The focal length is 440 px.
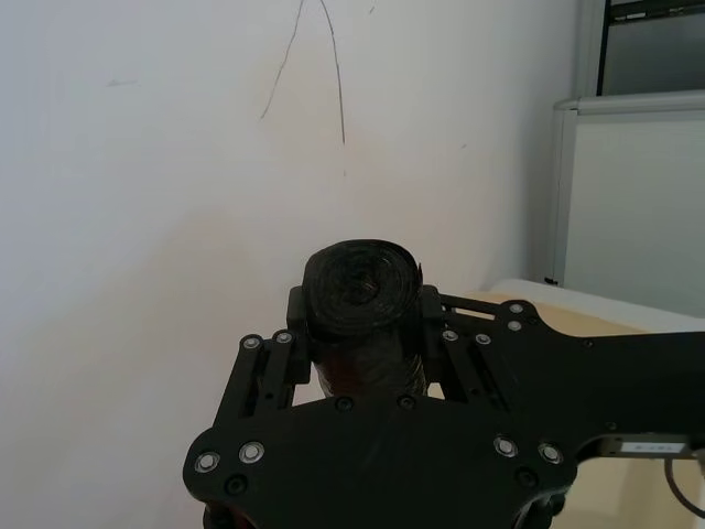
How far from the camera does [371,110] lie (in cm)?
34.7

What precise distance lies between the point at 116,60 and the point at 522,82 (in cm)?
52.9

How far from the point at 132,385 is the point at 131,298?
0.167 feet

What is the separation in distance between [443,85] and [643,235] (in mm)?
453

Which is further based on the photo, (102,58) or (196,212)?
(196,212)

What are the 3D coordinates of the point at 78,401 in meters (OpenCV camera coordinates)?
(-0.139, 0.069, 0.219)

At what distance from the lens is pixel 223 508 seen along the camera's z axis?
9.3 cm

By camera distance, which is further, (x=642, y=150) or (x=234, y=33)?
(x=642, y=150)

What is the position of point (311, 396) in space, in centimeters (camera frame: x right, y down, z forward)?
(-3.4, 10.8, 36.1)

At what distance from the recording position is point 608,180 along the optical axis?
0.659 meters

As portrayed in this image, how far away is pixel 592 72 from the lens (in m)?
0.727

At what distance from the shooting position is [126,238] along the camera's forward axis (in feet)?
0.729

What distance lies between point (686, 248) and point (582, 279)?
0.508 feet

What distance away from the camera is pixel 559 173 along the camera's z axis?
0.704m

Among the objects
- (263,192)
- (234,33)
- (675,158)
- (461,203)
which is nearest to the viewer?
(234,33)

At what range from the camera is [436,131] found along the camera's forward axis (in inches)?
16.98

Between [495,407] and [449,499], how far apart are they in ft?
0.147

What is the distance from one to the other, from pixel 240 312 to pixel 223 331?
0.017 m

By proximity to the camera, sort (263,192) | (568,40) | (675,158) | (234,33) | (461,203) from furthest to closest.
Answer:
1. (568,40)
2. (675,158)
3. (461,203)
4. (263,192)
5. (234,33)

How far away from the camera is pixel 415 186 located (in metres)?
0.423

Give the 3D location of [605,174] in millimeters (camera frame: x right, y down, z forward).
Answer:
(389, -140, 659)

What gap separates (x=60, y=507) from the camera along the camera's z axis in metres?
0.220
